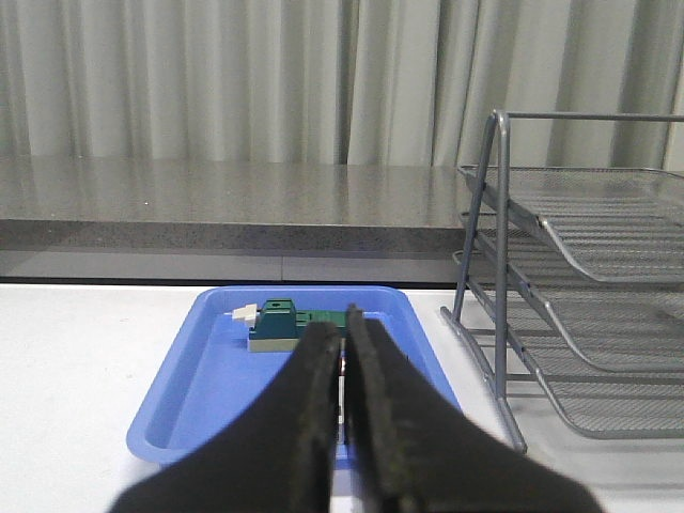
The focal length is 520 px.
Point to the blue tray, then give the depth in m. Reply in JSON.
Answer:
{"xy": [191, 385], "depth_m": 0.503}

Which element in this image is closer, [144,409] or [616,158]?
[144,409]

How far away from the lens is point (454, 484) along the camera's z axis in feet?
0.198

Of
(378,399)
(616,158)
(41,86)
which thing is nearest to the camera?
(378,399)

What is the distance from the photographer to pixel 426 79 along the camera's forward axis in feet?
4.059

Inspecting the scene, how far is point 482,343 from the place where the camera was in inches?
23.26

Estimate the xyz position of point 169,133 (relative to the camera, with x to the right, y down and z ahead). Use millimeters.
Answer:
(-420, -241, 1273)

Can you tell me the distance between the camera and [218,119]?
4.078 feet

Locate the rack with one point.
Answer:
(578, 298)

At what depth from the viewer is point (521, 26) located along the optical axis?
1242 mm

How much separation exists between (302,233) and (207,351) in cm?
23.1

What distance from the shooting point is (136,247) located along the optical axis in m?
0.736

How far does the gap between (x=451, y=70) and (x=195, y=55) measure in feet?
1.976

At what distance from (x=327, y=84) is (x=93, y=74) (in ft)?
1.766

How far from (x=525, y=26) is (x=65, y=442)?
122.6 centimetres

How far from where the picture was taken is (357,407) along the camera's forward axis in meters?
0.097

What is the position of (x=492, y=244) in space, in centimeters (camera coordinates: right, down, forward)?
(15.1, 1.2, 53.2)

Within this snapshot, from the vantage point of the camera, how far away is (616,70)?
1239 mm

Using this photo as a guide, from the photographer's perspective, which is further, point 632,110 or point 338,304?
point 632,110

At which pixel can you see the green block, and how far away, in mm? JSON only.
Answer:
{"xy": [282, 325], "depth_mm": 567}
